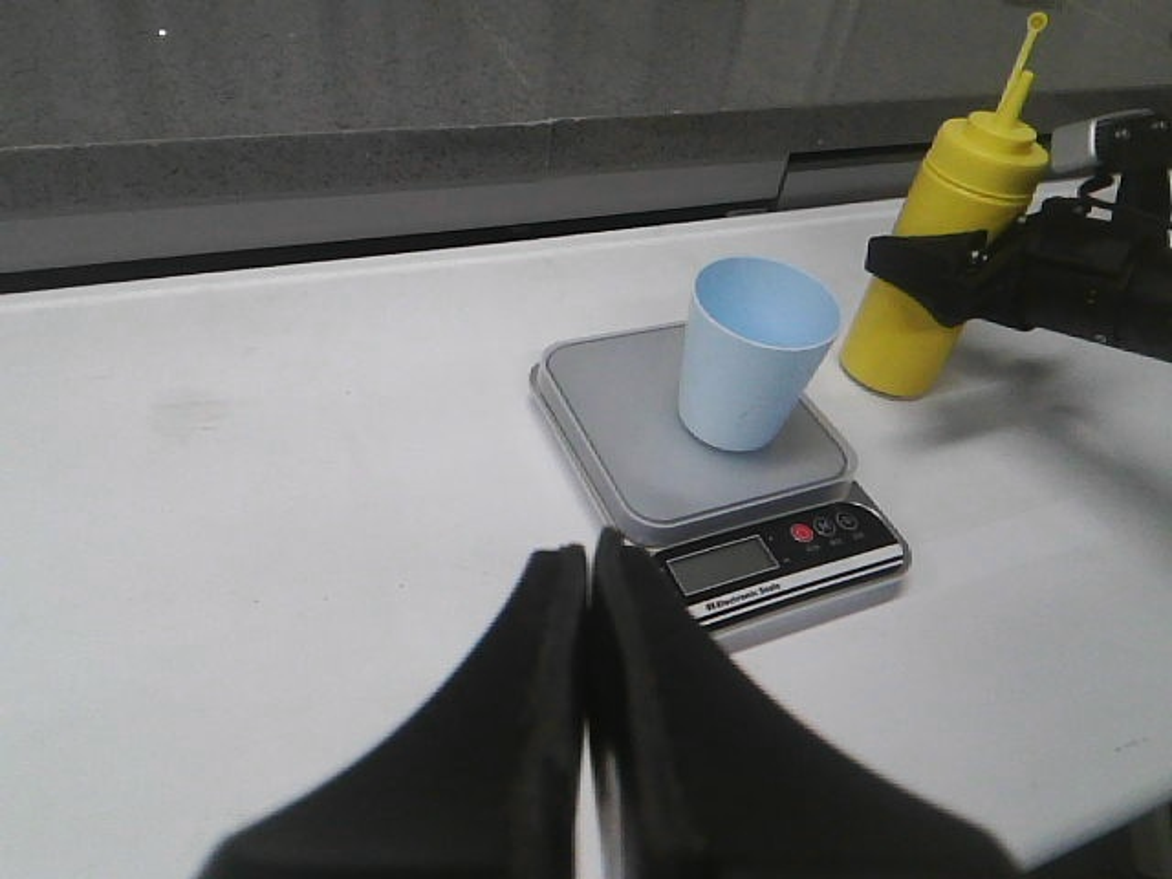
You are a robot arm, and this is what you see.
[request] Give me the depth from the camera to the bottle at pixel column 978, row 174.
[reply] 48.1 centimeters.
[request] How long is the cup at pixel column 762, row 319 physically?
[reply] 10.0 centimeters.
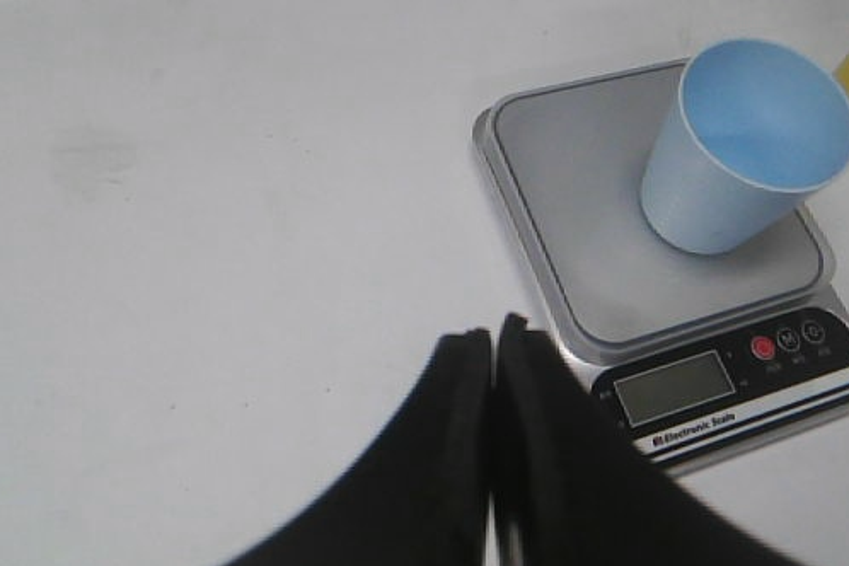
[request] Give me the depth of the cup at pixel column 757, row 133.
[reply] 38.3 centimeters.
